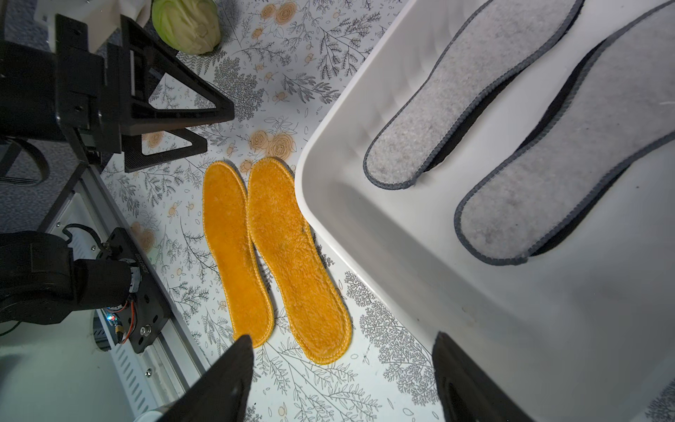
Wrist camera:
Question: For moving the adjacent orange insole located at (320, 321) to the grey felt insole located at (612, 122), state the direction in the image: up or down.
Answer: up

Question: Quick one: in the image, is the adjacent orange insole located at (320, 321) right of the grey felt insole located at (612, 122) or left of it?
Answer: left

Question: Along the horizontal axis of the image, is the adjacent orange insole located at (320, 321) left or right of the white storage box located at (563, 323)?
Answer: left

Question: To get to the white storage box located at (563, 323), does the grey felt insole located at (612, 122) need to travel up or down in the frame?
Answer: down

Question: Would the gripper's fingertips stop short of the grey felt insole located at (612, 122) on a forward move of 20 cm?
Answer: no

